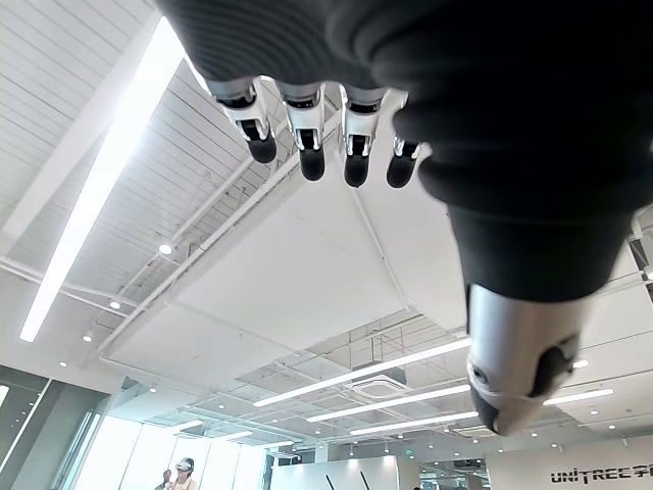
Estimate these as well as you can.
How far does the spot at (255, 327) lie from the point of view of this shot (m)?
Answer:
2.161 meters
The spot at (584, 238) is how far from the camera (m)?
Answer:
0.061 meters
Compute the depth of the spot at (441, 195) in camera coordinates. Use m.
Answer:
0.068 meters
